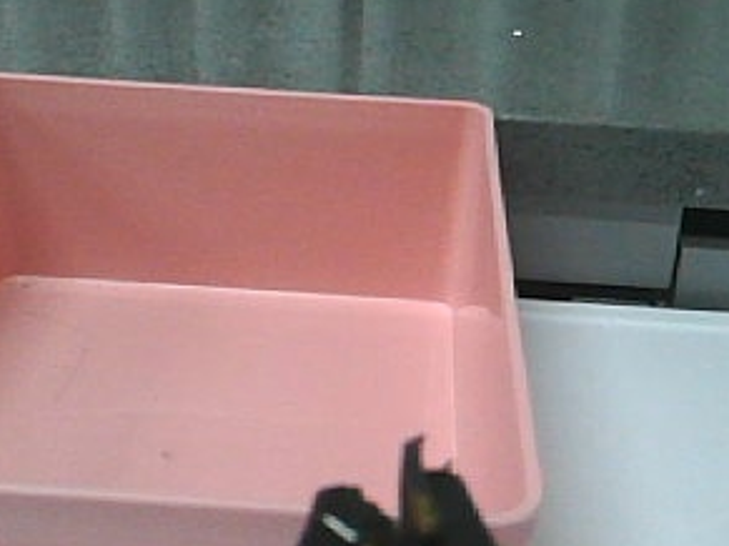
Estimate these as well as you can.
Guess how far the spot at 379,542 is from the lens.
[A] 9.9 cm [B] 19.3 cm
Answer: [A] 9.9 cm
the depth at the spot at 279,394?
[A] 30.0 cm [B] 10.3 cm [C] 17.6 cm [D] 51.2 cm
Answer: [D] 51.2 cm
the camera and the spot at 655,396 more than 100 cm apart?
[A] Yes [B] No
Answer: [B] No
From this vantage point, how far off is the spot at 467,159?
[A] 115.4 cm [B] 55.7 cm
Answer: [B] 55.7 cm
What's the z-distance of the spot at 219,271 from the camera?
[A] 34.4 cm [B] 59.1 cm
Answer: [B] 59.1 cm
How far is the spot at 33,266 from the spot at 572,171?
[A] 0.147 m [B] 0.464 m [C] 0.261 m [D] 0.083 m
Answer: [C] 0.261 m
